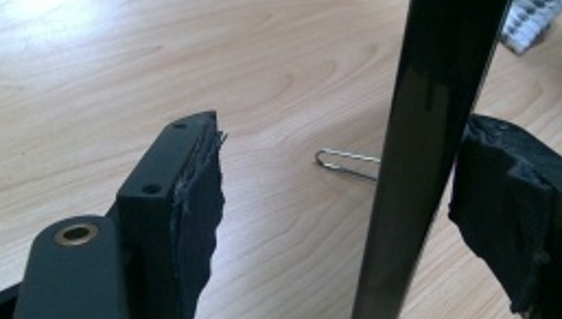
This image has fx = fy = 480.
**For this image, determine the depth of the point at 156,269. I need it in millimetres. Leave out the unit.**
76

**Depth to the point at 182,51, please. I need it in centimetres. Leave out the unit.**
33.2

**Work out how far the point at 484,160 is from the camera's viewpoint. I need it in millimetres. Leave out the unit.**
90

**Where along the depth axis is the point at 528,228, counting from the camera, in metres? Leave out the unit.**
0.077

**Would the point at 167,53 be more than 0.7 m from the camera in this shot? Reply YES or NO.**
NO.

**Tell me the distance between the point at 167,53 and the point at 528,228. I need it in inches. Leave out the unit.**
11.4

